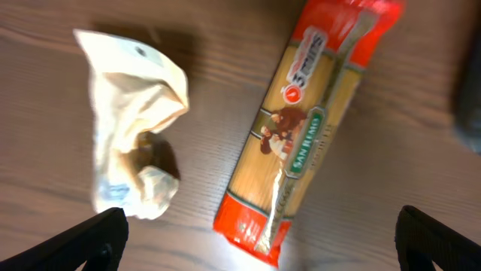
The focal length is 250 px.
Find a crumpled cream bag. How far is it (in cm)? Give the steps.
Location: (132, 123)
Endpoints: (128, 38), (149, 219)
Apparent size = √((149 − 128)² + (219 − 38)²) = 182 px
True size ≈ 20.3 cm
Depth = focal length × true size ÷ apparent size = 250 × 20.3 ÷ 182 = 27.9 cm
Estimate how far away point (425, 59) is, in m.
0.269
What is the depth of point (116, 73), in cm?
28.2
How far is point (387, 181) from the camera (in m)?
0.295
